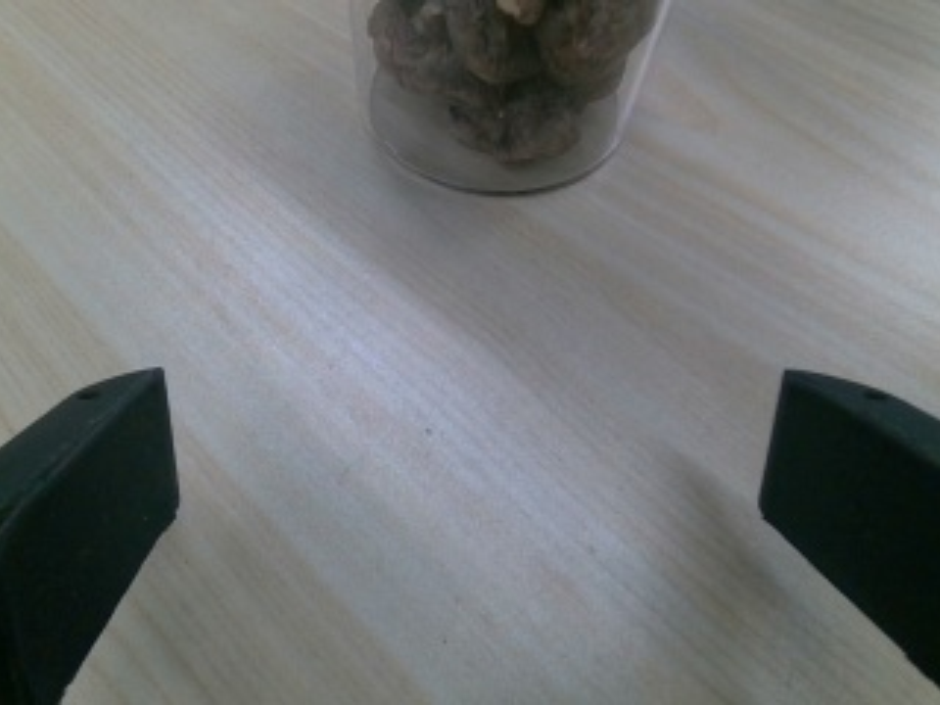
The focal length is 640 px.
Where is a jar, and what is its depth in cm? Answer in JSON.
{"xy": [500, 80], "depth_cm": 11.5}
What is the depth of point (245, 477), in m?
0.111
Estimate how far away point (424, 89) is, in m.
0.122
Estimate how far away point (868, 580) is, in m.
0.075
